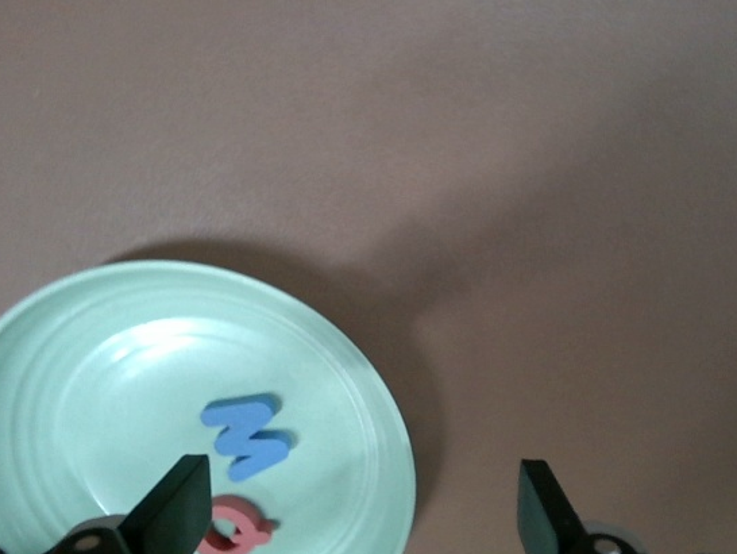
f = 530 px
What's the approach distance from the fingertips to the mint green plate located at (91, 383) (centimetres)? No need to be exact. 7 centimetres
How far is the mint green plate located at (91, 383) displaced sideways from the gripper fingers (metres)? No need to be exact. left: 0.13 metres
